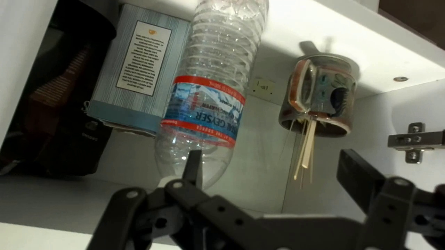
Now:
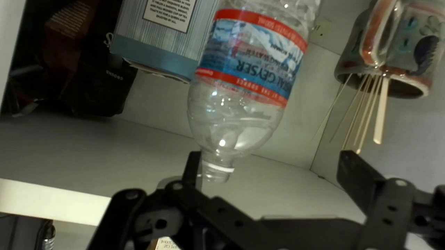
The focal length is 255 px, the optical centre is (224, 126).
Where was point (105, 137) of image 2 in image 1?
[81, 192]
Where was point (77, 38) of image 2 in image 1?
[57, 106]
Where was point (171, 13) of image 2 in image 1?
[140, 81]
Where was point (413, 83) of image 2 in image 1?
[334, 123]
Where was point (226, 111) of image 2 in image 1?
[186, 150]
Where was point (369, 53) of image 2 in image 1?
[295, 102]
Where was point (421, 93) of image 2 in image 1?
[345, 131]
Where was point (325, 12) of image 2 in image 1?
[268, 75]
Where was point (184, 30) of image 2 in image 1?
[150, 93]
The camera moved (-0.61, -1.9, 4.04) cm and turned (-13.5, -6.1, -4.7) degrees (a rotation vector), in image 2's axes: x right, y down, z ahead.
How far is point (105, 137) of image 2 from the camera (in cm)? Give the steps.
Same point in image 1: (81, 192)
Lens distortion: small
Corrected for the turn = (81, 192) rotated by (13.5, 6.1, 4.7) degrees = (116, 119)
Parallax in y = 119 − 137 = -18 px
Pixels from centre = 119 − 126 = -7 px
Depth = (focal length × move down − pixels from centre × move ahead) ÷ parallax = (255 × (-1.9) − (-7) × 4.04) ÷ (-18) = (-484.5 − (-28.28)) ÷ (-18) = -456.22 ÷ (-18) = 25.3 cm
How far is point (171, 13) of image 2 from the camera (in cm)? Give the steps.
Same point in image 1: (140, 81)
Lens distortion: small
Corrected for the turn = (140, 81) rotated by (13.5, 6.1, 4.7) degrees = (171, 11)
Parallax in y = 11 − 13 = -2 px, too small to triangulate
Estimated depth ≈ 21.8 cm
